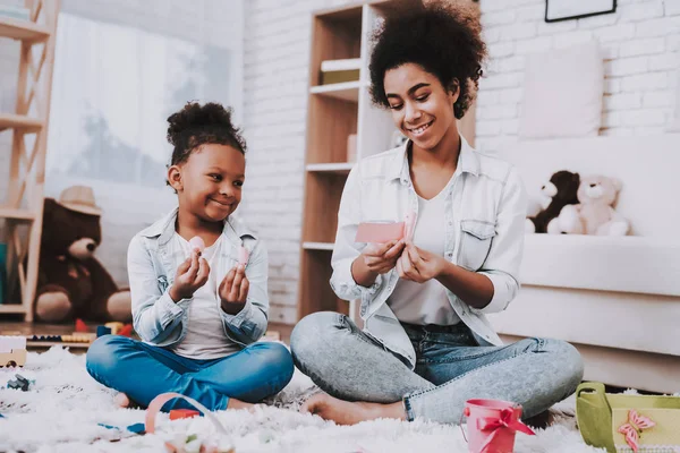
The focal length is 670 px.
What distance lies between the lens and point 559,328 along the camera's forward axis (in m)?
2.18

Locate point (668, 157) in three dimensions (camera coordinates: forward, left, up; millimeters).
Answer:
(2484, -1223, 256)

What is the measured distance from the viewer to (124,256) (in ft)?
12.0

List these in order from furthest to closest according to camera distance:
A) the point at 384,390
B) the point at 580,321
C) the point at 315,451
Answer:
the point at 580,321 → the point at 384,390 → the point at 315,451

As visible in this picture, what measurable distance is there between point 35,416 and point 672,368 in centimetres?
176

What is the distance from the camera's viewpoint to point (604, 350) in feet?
7.05

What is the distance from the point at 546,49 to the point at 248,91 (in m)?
1.97

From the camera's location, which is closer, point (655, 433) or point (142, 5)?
point (655, 433)

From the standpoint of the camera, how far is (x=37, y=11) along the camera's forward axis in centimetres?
316

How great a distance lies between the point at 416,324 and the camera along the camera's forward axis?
60.9 inches

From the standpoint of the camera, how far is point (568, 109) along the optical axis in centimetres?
283

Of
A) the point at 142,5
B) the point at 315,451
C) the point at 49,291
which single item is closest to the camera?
the point at 315,451

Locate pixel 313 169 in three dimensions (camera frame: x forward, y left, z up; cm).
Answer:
(333, 13, 29)

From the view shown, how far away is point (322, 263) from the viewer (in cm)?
345

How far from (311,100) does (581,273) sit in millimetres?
1724

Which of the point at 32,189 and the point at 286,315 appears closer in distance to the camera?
the point at 32,189

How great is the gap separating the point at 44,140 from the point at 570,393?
2.63 m

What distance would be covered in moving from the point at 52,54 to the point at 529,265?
2.35 m

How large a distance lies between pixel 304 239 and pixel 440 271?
80.5 inches

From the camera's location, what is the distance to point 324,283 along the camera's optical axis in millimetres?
3457

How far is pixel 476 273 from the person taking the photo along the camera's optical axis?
56.6 inches

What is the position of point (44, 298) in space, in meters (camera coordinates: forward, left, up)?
(3.02, 1.34, -0.33)

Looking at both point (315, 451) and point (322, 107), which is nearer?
point (315, 451)
